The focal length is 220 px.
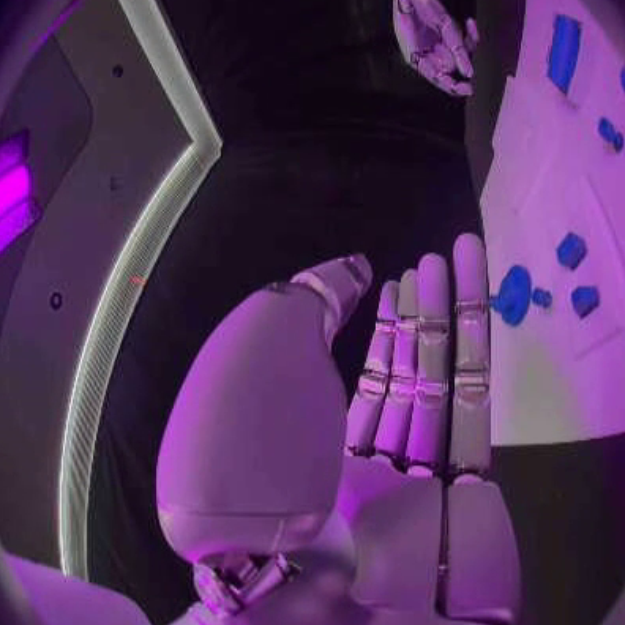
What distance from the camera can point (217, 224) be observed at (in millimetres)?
1075

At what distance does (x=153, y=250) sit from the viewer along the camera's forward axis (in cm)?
119.9

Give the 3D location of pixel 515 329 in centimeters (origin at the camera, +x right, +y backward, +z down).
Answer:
(24.8, -18.8, 1.2)

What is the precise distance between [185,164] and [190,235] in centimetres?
55.5

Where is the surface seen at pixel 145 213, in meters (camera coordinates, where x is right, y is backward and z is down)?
(-1.122, -1.148, -0.543)

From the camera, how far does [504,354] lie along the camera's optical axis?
21.2 centimetres

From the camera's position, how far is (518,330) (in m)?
0.180

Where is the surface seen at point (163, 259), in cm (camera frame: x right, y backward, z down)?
(-98.0, -120.9, -28.8)

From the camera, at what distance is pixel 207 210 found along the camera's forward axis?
1.171 metres

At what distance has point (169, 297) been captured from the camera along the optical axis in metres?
1.046

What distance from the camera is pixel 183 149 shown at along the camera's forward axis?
130.3 centimetres

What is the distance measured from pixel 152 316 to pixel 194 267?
37.9cm

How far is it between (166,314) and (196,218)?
51.6cm

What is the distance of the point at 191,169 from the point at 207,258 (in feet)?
2.604

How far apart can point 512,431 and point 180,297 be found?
1.256m

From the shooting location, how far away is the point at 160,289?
1.111 m

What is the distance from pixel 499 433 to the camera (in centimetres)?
18.1
